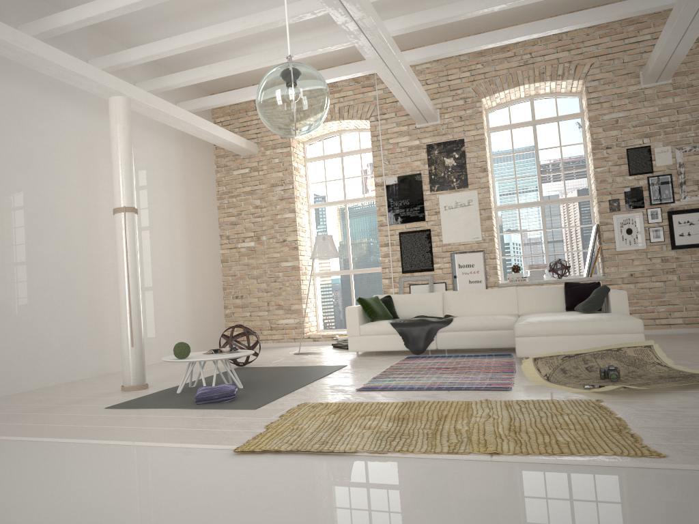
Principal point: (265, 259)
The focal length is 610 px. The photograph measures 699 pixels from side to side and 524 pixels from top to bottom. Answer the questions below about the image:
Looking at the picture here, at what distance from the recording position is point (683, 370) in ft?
16.8

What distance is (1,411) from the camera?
5481 mm

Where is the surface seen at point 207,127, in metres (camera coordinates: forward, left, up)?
(9.37, 0.90, 2.02)

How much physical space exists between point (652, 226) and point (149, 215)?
724 cm

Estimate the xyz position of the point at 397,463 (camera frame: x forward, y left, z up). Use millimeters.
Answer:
(3061, -664, -1030)

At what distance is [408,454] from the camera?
10.3 feet

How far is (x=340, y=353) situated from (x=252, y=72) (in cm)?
512

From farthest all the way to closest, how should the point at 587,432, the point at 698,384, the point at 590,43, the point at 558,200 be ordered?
the point at 558,200, the point at 590,43, the point at 698,384, the point at 587,432

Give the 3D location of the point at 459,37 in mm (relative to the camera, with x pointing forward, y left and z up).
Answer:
(9647, -3077, 3516)

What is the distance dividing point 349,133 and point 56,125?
5.42 metres

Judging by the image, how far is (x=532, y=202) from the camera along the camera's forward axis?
976cm

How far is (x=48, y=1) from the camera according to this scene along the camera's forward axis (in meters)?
7.67

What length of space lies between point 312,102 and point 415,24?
439 centimetres

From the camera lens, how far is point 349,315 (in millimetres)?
8068

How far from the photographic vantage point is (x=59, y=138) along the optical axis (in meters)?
7.69

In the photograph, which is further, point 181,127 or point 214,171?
point 214,171

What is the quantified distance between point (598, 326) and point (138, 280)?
463 cm

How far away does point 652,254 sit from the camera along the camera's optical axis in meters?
8.48

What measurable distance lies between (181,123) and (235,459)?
645 cm

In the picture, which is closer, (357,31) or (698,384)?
(698,384)

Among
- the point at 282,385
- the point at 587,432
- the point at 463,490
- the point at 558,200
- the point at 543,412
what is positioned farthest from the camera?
the point at 558,200

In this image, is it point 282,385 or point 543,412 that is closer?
point 543,412

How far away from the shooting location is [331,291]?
11.1m
